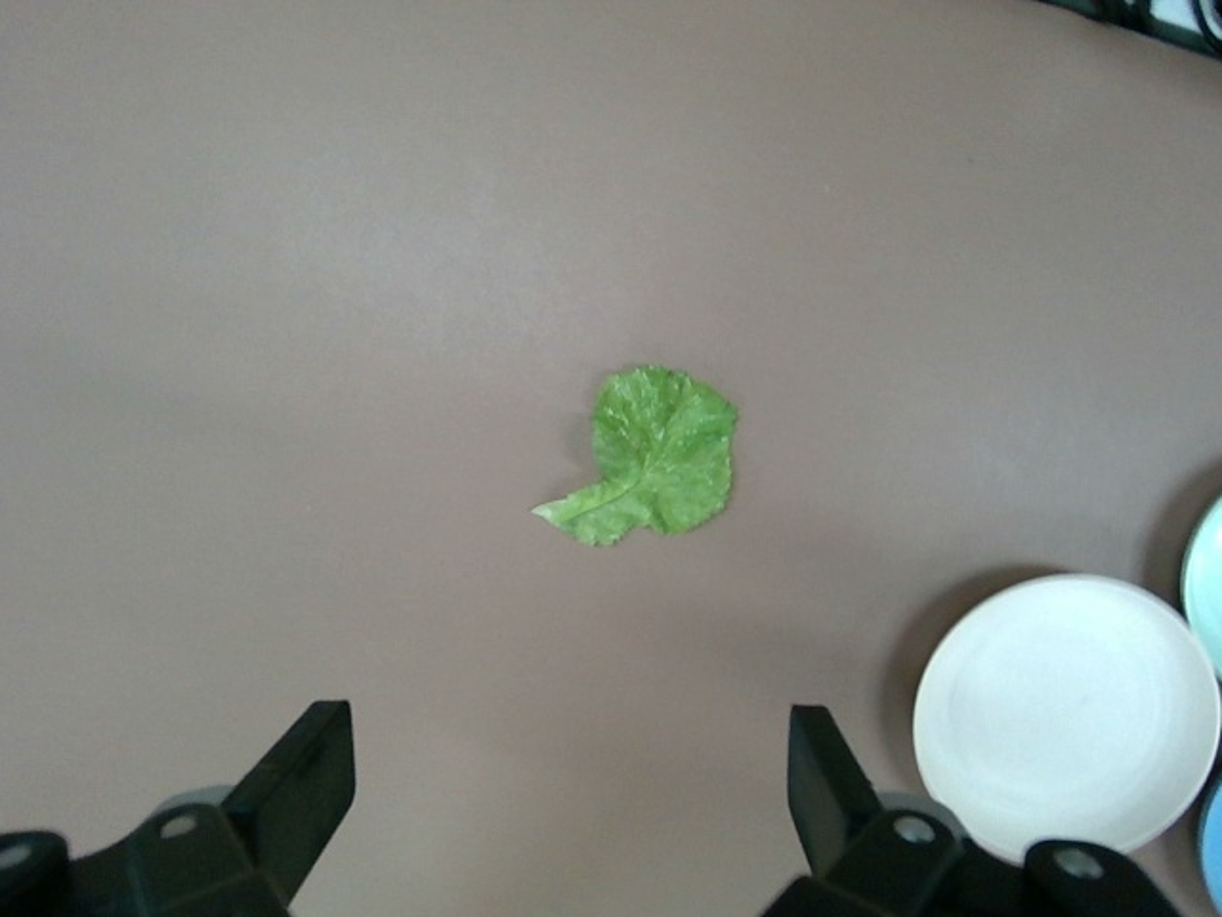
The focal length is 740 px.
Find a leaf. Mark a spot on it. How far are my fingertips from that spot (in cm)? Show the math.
Where the fingertips would meet: pixel (570, 746), depth ≈ 16.4 cm
Leaf: pixel (663, 428), depth ≈ 56.5 cm
Forward = object depth − fingertip depth = 56.5 − 16.4 = 40.1 cm
Right of the fingertips ≈ 4.6 cm
Down from the fingertips ≈ -9.1 cm
Straight-line distance = √(forward² + right² + down²) = √(40.1² + 4.6² + (-9.1)²) = 41.4 cm
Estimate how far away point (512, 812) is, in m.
0.612
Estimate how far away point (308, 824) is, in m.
0.129
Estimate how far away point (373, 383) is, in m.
0.582
